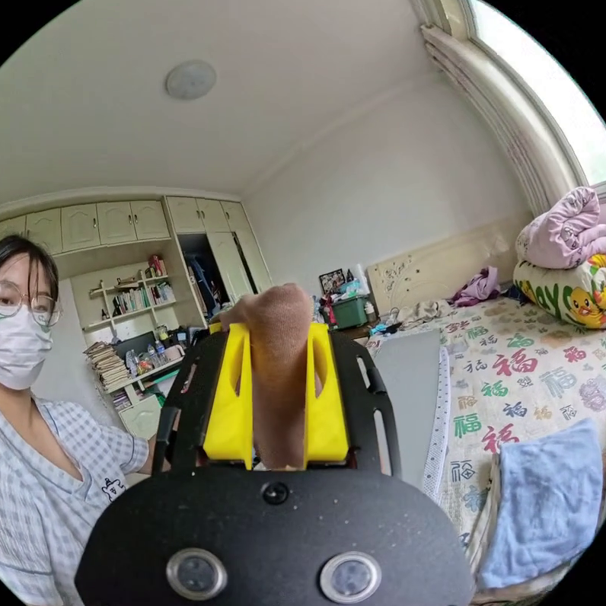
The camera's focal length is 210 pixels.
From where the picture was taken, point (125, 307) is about one hundred ninety centimetres away.
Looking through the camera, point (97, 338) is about one hundred sixty-four centimetres away.
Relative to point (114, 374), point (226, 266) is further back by one hundred thirty-three centimetres.
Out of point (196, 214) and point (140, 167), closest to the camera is point (140, 167).
